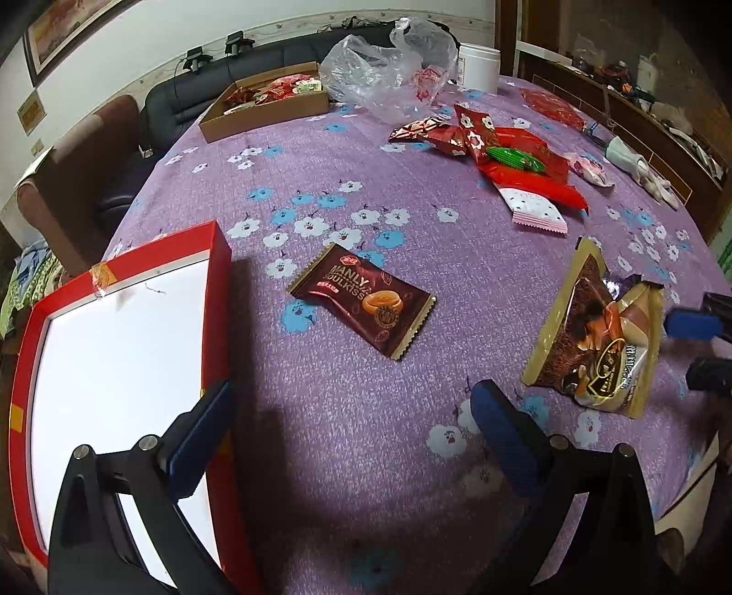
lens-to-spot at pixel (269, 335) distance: 6.2 in.
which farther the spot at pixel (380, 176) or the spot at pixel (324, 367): The spot at pixel (380, 176).
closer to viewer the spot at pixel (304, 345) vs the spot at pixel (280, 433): The spot at pixel (280, 433).
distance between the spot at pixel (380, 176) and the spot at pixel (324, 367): 7.1 in.
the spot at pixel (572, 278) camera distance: 4.7 in.
